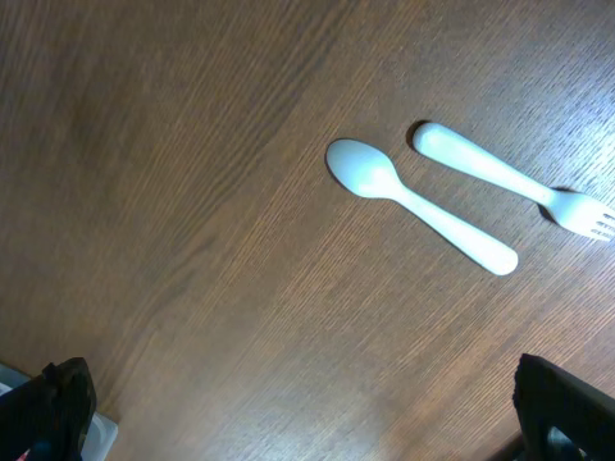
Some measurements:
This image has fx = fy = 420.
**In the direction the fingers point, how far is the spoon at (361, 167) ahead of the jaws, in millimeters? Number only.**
203

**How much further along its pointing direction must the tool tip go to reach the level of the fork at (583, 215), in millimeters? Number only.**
186

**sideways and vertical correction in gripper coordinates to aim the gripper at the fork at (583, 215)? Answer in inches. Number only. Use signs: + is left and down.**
(-7.6, 1.4)

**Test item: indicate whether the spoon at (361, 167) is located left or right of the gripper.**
right

